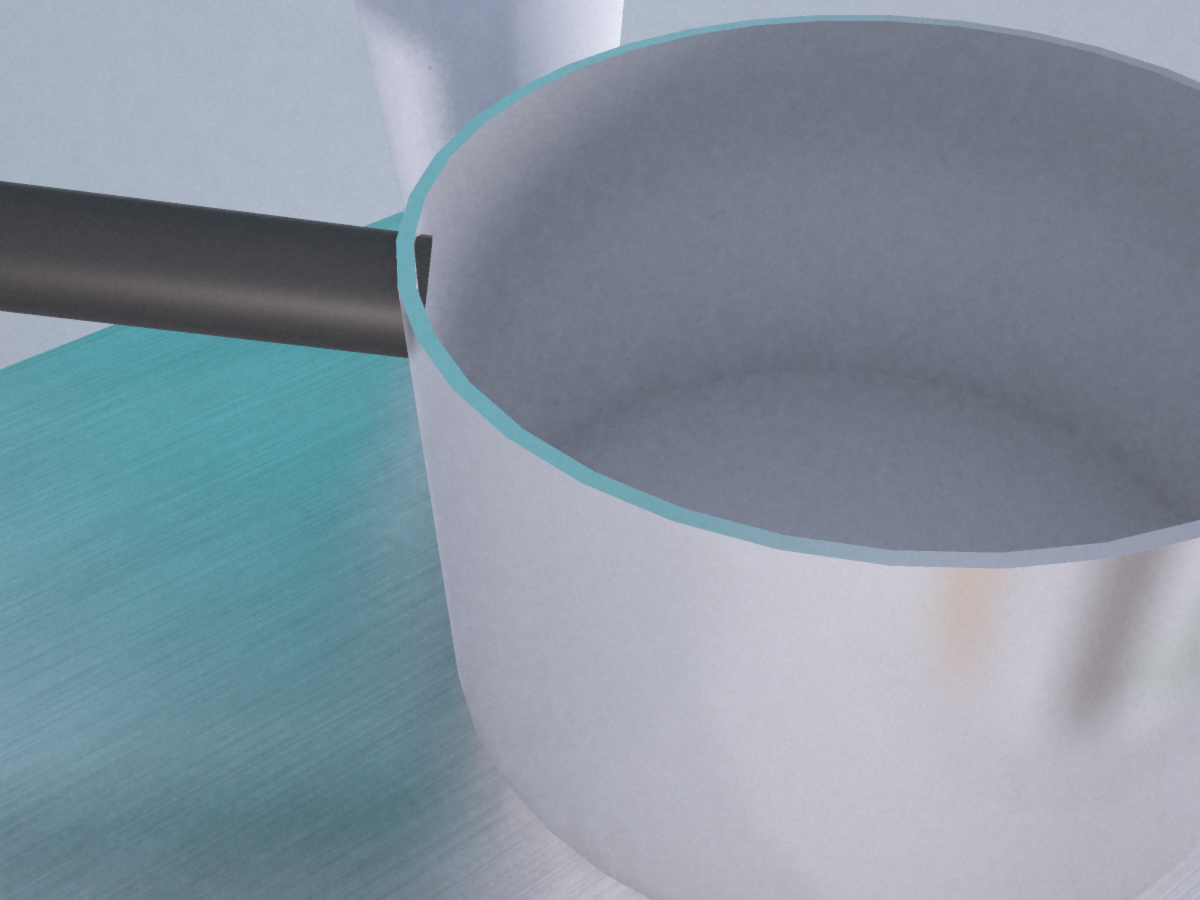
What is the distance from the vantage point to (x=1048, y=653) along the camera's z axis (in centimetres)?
21.3

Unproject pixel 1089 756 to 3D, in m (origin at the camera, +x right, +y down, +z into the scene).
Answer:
(0.073, 0.046, 0.231)

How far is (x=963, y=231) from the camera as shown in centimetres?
35.2

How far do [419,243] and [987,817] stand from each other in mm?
132

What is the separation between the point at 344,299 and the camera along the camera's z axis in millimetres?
260

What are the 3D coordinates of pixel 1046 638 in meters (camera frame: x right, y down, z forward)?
(0.061, 0.026, 0.210)

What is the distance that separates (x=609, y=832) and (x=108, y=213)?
135 millimetres

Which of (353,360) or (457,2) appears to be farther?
(353,360)

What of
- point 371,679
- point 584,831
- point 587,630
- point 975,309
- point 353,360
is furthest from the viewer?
point 353,360

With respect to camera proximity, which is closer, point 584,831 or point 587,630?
point 587,630

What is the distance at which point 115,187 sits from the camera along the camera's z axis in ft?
9.199

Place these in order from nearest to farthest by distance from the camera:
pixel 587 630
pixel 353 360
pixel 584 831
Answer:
pixel 587 630
pixel 584 831
pixel 353 360

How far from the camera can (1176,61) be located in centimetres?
310.8

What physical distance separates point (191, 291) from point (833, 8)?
10.710 feet

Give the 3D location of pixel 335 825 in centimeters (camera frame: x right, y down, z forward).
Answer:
(-4.9, 7.0, 28.6)

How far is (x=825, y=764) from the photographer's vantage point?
0.756 ft

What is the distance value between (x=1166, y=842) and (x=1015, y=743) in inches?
2.29

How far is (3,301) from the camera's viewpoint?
0.846 feet

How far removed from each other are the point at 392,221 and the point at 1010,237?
18.6 cm

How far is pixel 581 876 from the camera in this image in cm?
27.7

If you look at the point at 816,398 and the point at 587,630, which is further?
the point at 816,398

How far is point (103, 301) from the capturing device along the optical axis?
0.845 ft

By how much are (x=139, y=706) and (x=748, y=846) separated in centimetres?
13.2
